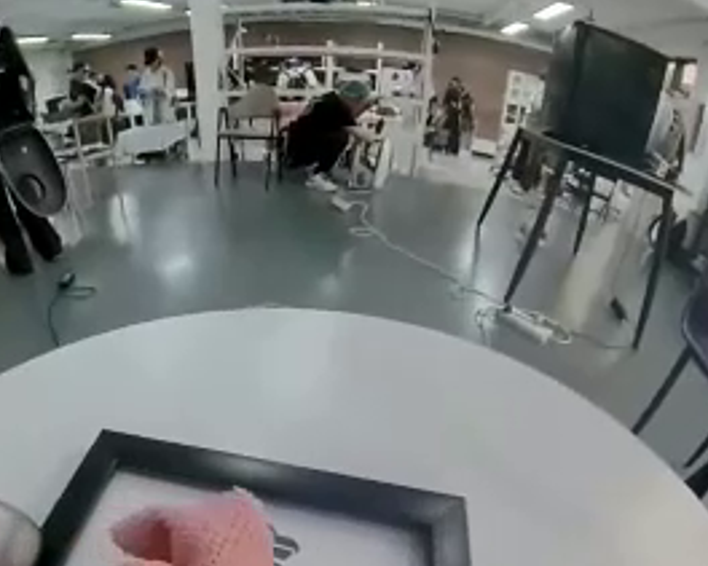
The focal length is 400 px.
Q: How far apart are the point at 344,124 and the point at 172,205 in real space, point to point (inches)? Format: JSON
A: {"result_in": 58.9}
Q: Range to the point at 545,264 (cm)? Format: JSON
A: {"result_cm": 264.9}
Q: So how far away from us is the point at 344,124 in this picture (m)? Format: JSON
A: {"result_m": 3.457}
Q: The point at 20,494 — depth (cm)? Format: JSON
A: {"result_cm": 11.6}
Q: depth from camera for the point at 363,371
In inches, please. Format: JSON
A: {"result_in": 9.3}
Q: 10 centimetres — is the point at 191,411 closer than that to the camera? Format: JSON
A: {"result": false}
